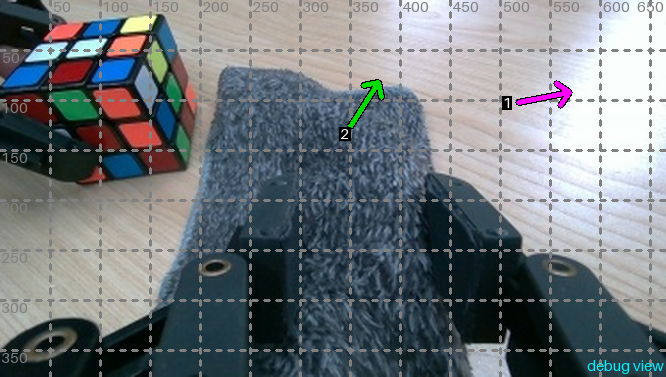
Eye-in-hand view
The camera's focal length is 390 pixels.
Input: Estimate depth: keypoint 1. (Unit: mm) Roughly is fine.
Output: Around 218 millimeters
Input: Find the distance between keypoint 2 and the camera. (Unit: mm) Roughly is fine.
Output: Around 235 millimeters
